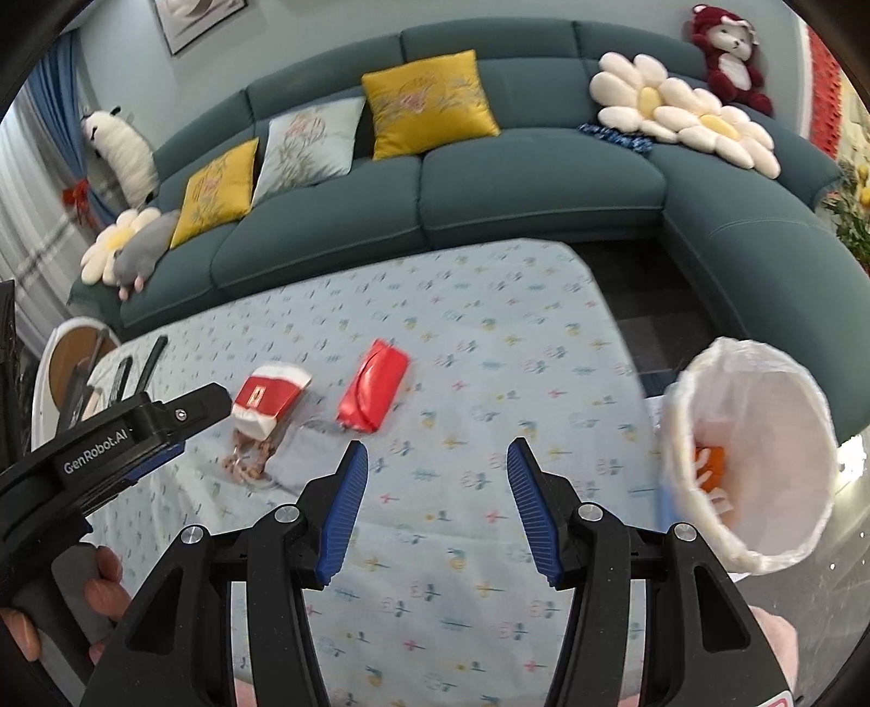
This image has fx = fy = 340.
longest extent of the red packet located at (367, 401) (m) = 0.10
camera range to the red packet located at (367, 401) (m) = 0.33
